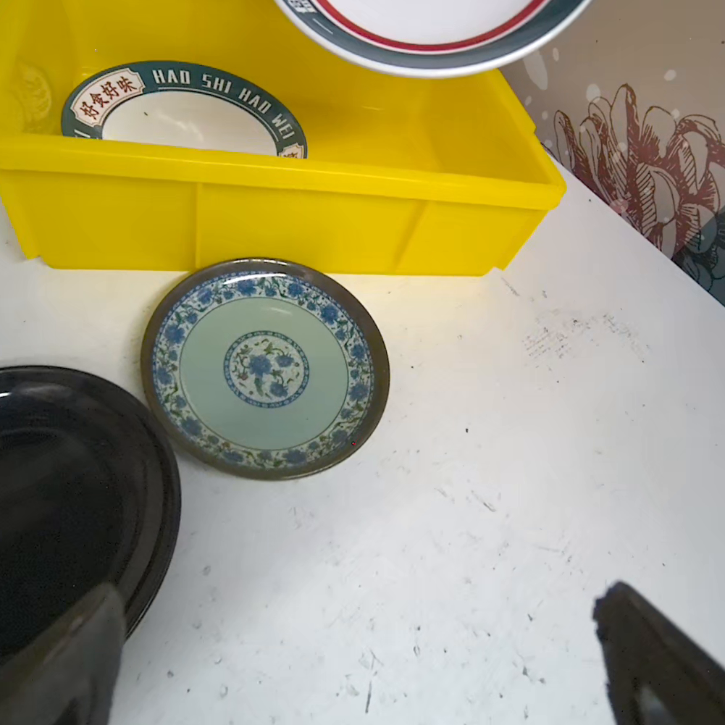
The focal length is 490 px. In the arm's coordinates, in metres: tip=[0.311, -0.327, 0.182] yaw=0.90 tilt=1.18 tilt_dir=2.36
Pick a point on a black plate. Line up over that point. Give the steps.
Black plate: pixel (1, 497)
Going straight down, the gripper lands at: (254, 701)
Offset right in the image ≈ -0.130 m
Offset up in the image ≈ 0.072 m
Image right, in the arm's axes = (cos(yaw), sin(yaw)) = (cos(0.90), sin(0.90)) = (0.622, 0.783)
Image up, in the arm's axes = (-sin(yaw), cos(yaw)) = (-0.783, 0.622)
Move = offset right * image right + offset up * image up = -0.130 * (0.622, 0.783) + 0.072 * (-0.783, 0.622) = (-0.137, -0.057) m
New position = tip + move = (0.311, -0.327) + (-0.137, -0.057) = (0.174, -0.384) m
Length of the move = sqrt((-0.137)^2 + (-0.057)^2) = 0.148 m
Lined up before the move (within 0.02 m)? 0.148 >= 0.02, so no
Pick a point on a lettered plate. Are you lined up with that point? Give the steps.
Lettered plate: pixel (185, 105)
Going straight down, the gripper lands at: (254, 701)
Offset right in the image ≈ -0.111 m
Offset up in the image ≈ 0.382 m
Image right, in the arm's axes = (cos(yaw), sin(yaw)) = (cos(0.90), sin(0.90)) = (0.622, 0.783)
Image up, in the arm's axes = (-sin(yaw), cos(yaw)) = (-0.783, 0.622)
Move = offset right * image right + offset up * image up = -0.111 * (0.622, 0.783) + 0.382 * (-0.783, 0.622) = (-0.368, 0.151) m
New position = tip + move = (0.311, -0.327) + (-0.368, 0.151) = (-0.057, -0.176) m
Length of the move = sqrt((-0.368)^2 + 0.151^2) = 0.398 m
Lined up (within 0.02 m)? 0.398 >= 0.02, so no
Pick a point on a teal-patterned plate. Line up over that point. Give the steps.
Teal-patterned plate: pixel (262, 361)
Going straight down, the gripper lands at: (254, 701)
Offset right in the image ≈ -0.017 m
Offset up in the image ≈ 0.168 m
Image right, in the arm's axes = (cos(yaw), sin(yaw)) = (cos(0.90), sin(0.90)) = (0.622, 0.783)
Image up, in the arm's axes = (-sin(yaw), cos(yaw)) = (-0.783, 0.622)
Move = offset right * image right + offset up * image up = -0.017 * (0.622, 0.783) + 0.168 * (-0.783, 0.622) = (-0.142, 0.091) m
New position = tip + move = (0.311, -0.327) + (-0.142, 0.091) = (0.169, -0.236) m
Length of the move = sqrt((-0.142)^2 + 0.091^2) = 0.169 m
Lined up before the move (within 0.02 m)? 0.169 >= 0.02, so no
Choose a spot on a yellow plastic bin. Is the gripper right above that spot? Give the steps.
Yellow plastic bin: pixel (426, 183)
Going straight down, the gripper lands at: (254, 701)
Offset right in the image ≈ 0.066 m
Offset up in the image ≈ 0.246 m
Image right, in the arm's axes = (cos(yaw), sin(yaw)) = (cos(0.90), sin(0.90)) = (0.622, 0.783)
Image up, in the arm's axes = (-sin(yaw), cos(yaw)) = (-0.783, 0.622)
Move = offset right * image right + offset up * image up = 0.066 * (0.622, 0.783) + 0.246 * (-0.783, 0.622) = (-0.152, 0.205) m
New position = tip + move = (0.311, -0.327) + (-0.152, 0.205) = (0.159, -0.122) m
Length of the move = sqrt((-0.152)^2 + 0.205^2) = 0.255 m
Lined up (within 0.02 m)? 0.255 >= 0.02, so no
